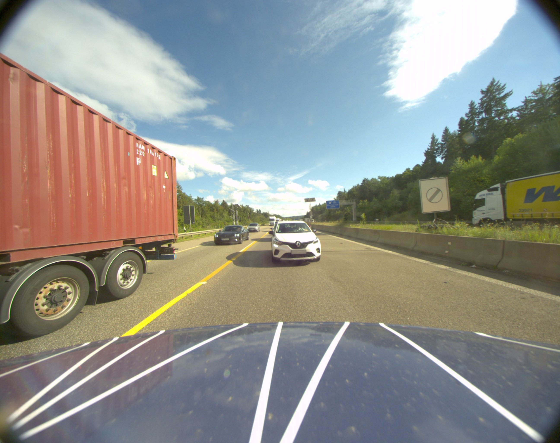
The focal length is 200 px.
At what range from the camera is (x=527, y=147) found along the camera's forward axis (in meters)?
20.9

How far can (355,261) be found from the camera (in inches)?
303

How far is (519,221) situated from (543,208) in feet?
5.83

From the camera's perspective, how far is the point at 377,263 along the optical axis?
7323 mm

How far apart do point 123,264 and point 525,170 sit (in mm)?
33946

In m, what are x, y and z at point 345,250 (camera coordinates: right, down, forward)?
(3.46, 1.44, 10.56)

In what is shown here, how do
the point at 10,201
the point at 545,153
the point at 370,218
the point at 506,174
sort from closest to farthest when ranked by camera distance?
the point at 10,201 → the point at 545,153 → the point at 506,174 → the point at 370,218

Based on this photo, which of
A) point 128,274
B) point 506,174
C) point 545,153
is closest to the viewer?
point 128,274

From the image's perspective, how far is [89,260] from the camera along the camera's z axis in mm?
3478

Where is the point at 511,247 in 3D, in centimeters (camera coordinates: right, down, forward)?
(625, 65, 535)

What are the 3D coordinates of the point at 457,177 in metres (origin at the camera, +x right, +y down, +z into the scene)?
(27.07, -7.00, 30.11)

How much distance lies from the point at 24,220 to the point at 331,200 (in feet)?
241

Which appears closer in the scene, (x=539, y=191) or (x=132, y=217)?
(x=132, y=217)

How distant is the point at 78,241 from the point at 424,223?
4615cm

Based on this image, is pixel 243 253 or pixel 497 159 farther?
pixel 497 159

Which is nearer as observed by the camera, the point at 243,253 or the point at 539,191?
the point at 243,253

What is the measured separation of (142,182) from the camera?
4811mm

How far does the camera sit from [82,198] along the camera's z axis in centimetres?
334

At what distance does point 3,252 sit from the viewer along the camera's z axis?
241 centimetres

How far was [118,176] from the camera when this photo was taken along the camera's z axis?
414 centimetres

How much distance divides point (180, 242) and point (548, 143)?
36856 millimetres

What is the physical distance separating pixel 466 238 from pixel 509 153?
88.2 ft

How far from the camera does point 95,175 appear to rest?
142 inches
